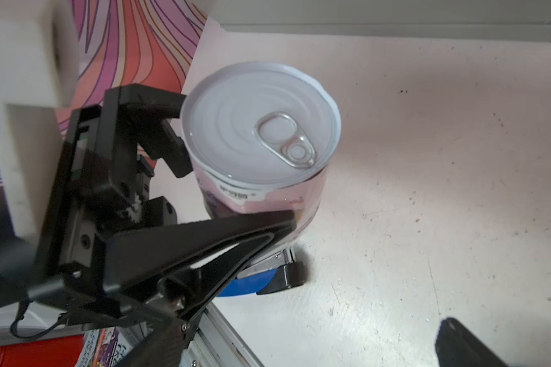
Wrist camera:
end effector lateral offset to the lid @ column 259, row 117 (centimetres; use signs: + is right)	-2.2
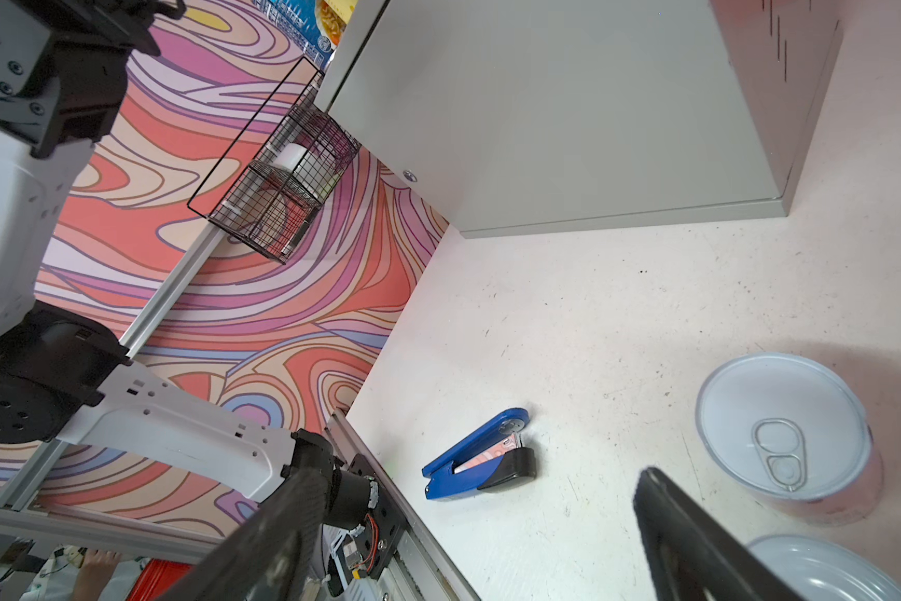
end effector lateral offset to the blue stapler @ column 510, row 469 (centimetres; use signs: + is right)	3.4
